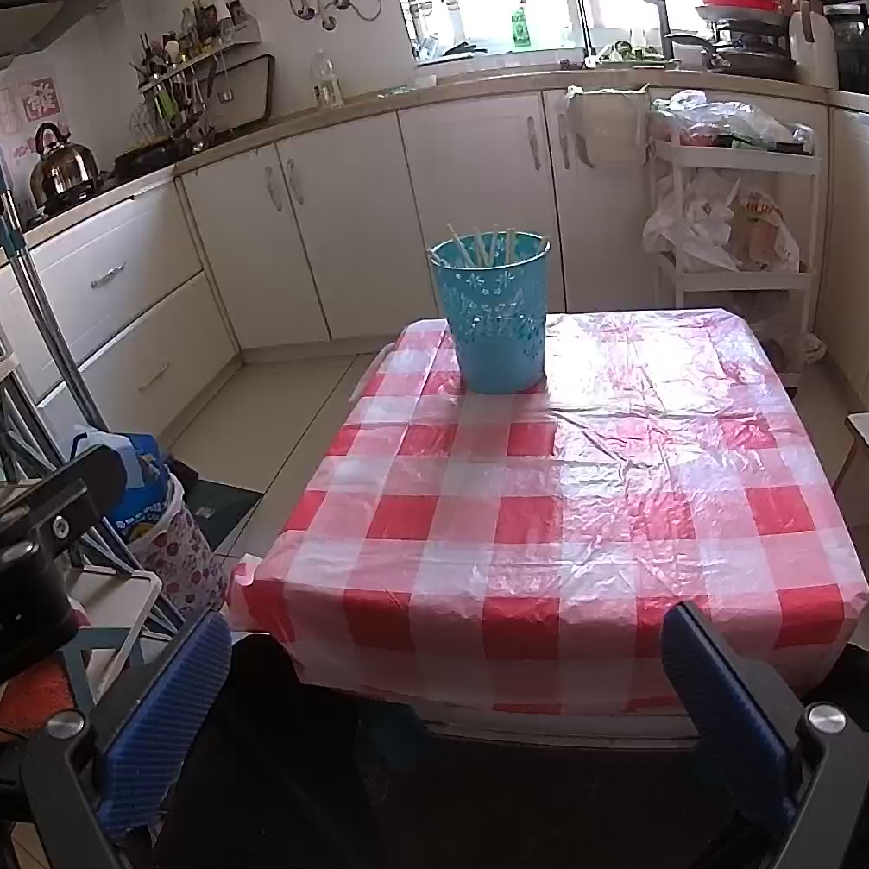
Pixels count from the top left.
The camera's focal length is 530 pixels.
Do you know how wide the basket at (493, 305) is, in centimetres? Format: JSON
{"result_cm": 11.1}

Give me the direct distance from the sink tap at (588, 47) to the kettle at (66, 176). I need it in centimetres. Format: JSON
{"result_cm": 167.2}

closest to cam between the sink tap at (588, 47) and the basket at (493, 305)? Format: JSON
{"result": "basket"}

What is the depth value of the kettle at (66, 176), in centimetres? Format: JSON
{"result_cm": 114.7}

